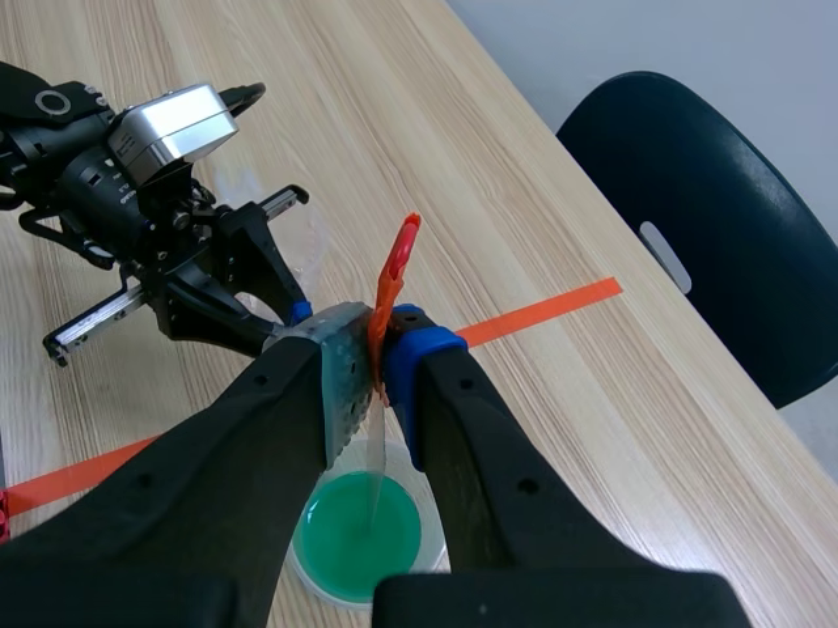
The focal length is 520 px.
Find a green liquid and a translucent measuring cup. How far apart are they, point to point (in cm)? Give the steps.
Green liquid: pixel (347, 555), depth ≈ 34.9 cm
Translucent measuring cup: pixel (400, 470), depth ≈ 38.5 cm
Offset in the image plane ≈ 5.8 cm
Depth offset = 38.5 - 34.9 = 3.6 cm
Total distance = √(offset in the image plane² + depth offset²) = √(5.8² + 3.6²) = 6.8 cm
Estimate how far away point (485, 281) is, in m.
0.498
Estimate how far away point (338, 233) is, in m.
0.500
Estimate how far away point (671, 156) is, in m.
0.601
